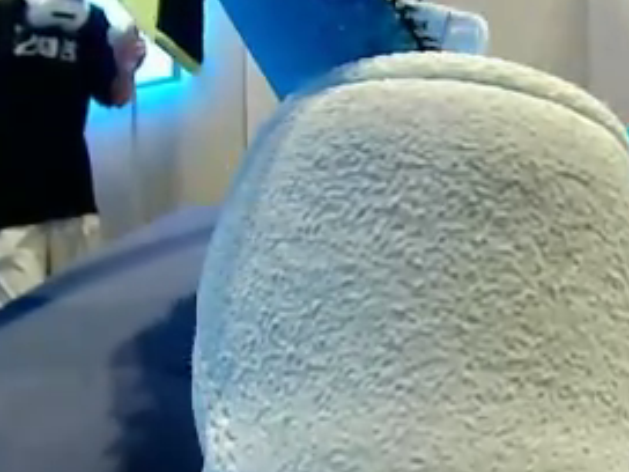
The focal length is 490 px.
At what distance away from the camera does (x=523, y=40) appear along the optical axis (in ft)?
5.212

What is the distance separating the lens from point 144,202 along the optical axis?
198.5 cm

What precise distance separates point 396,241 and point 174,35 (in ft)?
0.307

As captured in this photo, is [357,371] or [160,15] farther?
[160,15]

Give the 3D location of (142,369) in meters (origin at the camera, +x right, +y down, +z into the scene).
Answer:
(-0.101, 0.070, 0.262)

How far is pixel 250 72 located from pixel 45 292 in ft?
5.325

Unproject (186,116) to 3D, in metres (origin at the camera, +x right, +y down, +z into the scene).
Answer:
(-0.541, -0.515, 1.964)

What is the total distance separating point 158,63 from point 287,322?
6.850 feet

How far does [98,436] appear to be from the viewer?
0.197 metres

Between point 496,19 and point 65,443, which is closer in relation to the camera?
point 65,443

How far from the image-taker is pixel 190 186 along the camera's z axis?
2013mm

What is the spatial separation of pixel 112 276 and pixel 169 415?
0.316 meters

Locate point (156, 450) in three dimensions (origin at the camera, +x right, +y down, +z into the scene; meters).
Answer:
(-0.070, 0.085, 0.184)

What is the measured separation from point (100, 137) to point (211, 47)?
0.571 meters

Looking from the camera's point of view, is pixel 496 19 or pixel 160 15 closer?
pixel 160 15

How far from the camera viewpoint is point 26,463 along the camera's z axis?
6.99 inches

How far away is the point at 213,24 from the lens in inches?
74.77

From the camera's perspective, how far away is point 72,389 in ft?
0.804

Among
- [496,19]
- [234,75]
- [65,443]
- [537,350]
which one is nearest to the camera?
[537,350]

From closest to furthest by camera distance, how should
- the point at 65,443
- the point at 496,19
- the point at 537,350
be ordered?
the point at 537,350 → the point at 65,443 → the point at 496,19

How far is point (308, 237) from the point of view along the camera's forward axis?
5.9 centimetres

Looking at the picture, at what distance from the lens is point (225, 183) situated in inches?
79.48

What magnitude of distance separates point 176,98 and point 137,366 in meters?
1.868
